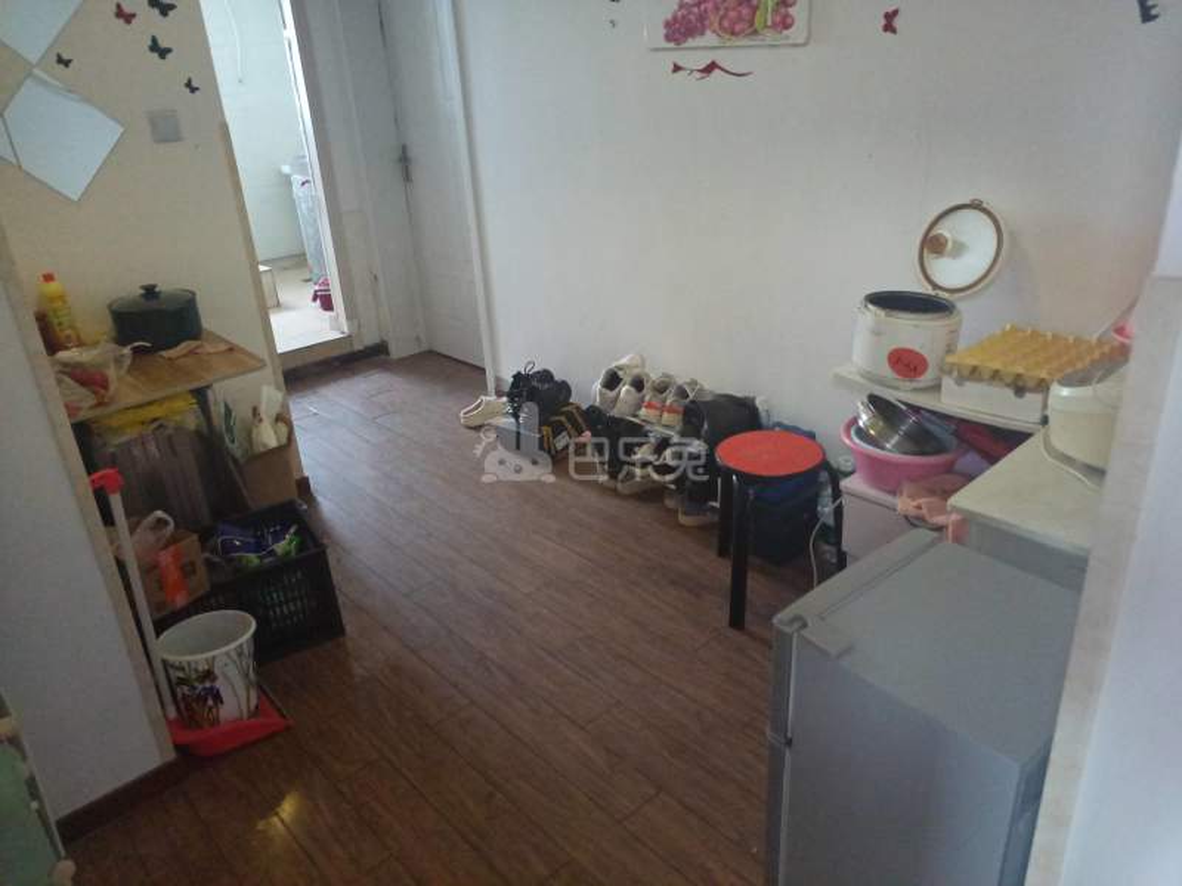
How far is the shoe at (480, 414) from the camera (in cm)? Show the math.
Opposite edges: (459, 421), (507, 399)
Real span parallel to the image plane ≈ 22.8 cm
Apparent span = √((507 - 459)² + (421 - 399)²) = 53 px
Focal length ≈ 890 px
Distance from the camera = focal length · real span / apparent span = 890 · 22.8 / 53 = 382.9 cm
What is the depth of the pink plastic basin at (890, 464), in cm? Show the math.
Opposite edges: (841, 431), (954, 468)
Real span parallel to the image plane ≈ 31.6 cm
Apparent span = √((954 - 841)² + (468 - 431)²) = 119 px
Distance from the camera = focal length · real span / apparent span = 890 · 31.6 / 119 = 236.3 cm
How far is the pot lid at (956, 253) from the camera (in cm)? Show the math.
Opposite edges: (961, 202), (961, 296)
Real span parallel to the image plane ≈ 24.2 cm
Apparent span = 296 - 202 = 94 px
Distance from the camera = focal length · real span / apparent span = 890 · 24.2 / 94 = 229.1 cm
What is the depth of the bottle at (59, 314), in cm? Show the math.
Opposite edges: (44, 272), (70, 348)
Real span parallel to the image plane ≈ 23.2 cm
Apparent span = √((70 - 44)² + (348 - 272)²) = 80 px
Distance from the camera = focal length · real span / apparent span = 890 · 23.2 / 80 = 258.1 cm
